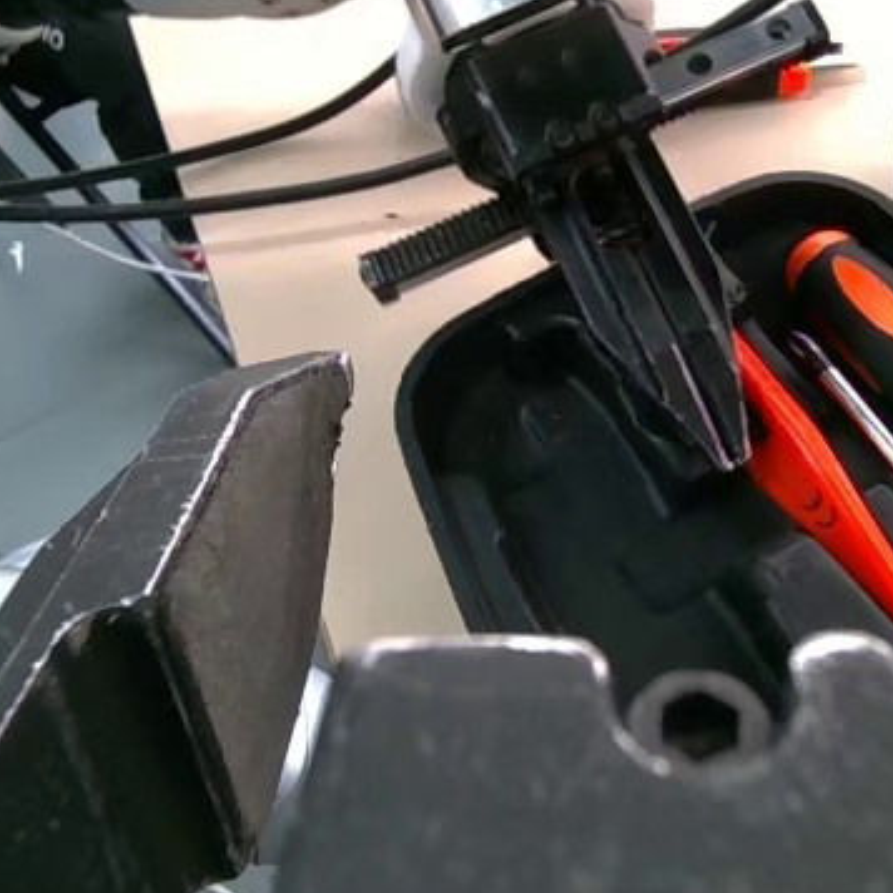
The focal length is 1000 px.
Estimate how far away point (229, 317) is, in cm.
29.2
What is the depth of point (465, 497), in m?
0.216
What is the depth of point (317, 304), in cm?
29.1
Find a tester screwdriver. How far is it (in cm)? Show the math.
Pixel: (798, 485)
Edge pixels: (804, 531), (860, 493)
Apparent size = sqrt((860 - 804)^2 + (531 - 493)^2) = 68 px
True size ≈ 1.4 cm
Depth = focal length * true size / apparent size = 1000 * 1.4 / 68 = 20.6 cm
